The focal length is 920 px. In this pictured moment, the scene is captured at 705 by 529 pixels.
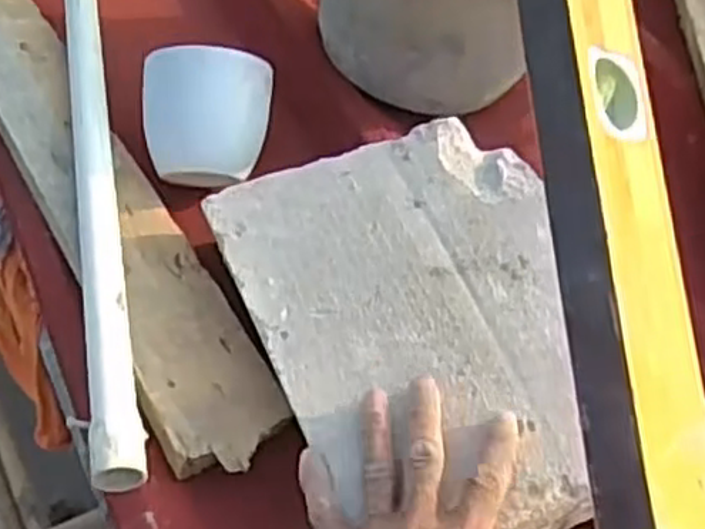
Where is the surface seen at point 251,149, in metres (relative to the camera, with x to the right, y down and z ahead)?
(-0.075, -0.085, 0.670)

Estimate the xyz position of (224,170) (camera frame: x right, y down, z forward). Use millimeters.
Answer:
(-93, -68, 660)

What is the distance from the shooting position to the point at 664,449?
15.14 inches

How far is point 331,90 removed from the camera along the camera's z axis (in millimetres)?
732

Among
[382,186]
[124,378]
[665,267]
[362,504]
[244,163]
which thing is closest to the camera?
[665,267]

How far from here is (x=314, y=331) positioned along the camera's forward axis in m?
0.548

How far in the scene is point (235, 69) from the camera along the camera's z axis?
64.7cm

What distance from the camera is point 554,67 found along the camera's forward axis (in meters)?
0.409

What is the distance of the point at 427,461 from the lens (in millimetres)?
480

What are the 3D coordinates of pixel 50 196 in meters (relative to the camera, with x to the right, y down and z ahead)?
(-0.214, -0.048, 0.637)

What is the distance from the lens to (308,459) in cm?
50.8

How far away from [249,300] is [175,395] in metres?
0.074

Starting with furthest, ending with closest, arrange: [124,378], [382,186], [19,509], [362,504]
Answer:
[19,509], [382,186], [124,378], [362,504]

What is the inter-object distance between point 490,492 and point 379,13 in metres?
0.356

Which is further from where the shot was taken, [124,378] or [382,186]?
[382,186]

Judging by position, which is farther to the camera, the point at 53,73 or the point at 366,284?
the point at 53,73

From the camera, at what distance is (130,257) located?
612 millimetres

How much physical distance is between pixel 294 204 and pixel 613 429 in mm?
279

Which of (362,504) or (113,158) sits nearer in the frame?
(362,504)

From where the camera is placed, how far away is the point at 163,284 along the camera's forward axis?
608 millimetres

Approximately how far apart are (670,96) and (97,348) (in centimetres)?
50.3

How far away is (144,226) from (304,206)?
123 millimetres

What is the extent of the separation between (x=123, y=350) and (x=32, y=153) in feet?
0.628
